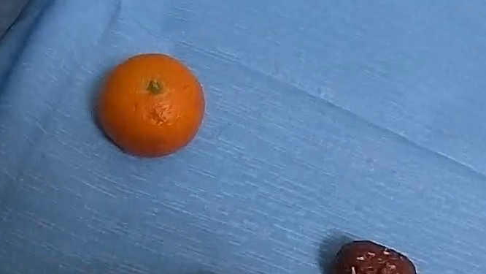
- In a mirrored, selfie-style preview of this shot, which way from the dark red date is the round tangerine at (150, 114): left or right?
- right
- Using only one horizontal arrow key, which one, right or left, walks a crosshair from the round tangerine at (150, 114) onto the dark red date?
- right
